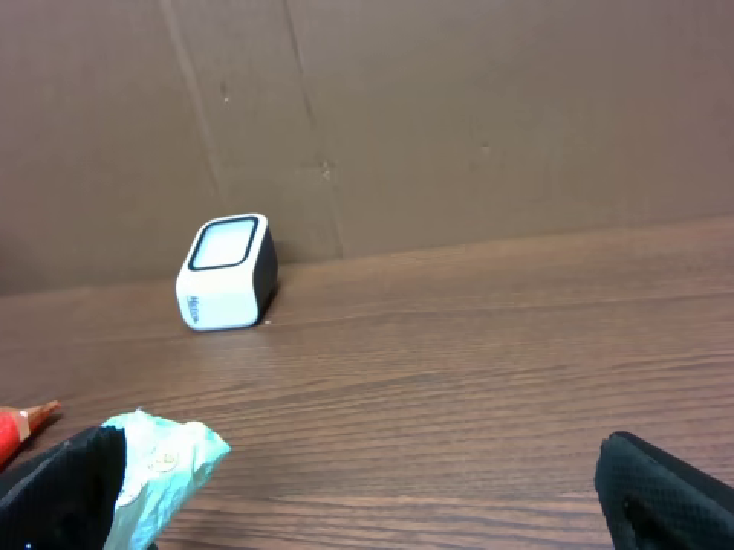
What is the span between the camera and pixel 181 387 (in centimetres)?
45.4

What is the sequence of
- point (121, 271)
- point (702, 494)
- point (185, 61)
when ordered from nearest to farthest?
point (702, 494), point (185, 61), point (121, 271)

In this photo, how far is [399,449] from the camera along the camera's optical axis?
338mm

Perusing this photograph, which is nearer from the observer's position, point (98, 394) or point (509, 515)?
point (509, 515)

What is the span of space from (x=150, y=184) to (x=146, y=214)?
48 mm

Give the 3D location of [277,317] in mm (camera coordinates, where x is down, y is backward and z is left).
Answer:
(46, -543, 98)

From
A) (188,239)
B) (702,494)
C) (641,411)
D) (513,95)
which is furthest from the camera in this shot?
(188,239)

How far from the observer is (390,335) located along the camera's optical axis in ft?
1.529

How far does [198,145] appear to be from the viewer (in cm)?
62.1

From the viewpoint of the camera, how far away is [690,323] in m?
0.400

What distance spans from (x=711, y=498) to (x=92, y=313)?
706 millimetres

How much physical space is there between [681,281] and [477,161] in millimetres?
243

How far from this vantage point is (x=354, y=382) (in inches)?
16.28

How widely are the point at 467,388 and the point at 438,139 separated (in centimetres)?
30.7

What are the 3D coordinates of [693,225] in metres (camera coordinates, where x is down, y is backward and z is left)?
(-0.055, -0.550, -0.363)

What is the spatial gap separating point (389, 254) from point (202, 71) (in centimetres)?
31.3

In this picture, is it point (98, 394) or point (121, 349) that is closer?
point (98, 394)

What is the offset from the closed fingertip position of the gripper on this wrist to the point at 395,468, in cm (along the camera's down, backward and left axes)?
(9.2, -22.9, -1.9)

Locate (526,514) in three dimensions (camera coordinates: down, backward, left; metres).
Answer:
(0.134, -0.277, -0.089)

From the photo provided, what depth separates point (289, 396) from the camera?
41.3 cm

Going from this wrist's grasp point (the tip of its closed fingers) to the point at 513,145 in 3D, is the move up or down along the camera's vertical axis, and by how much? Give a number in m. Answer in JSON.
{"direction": "up", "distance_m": 0.180}

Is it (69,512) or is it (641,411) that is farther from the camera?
(641,411)

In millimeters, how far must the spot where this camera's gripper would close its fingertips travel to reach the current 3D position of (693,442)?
292

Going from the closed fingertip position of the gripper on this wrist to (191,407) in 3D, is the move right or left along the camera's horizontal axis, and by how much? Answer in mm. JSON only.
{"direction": "left", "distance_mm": 150}

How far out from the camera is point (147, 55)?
1.894ft

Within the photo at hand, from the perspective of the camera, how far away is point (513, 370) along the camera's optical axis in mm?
388

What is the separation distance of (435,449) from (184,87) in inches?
19.77
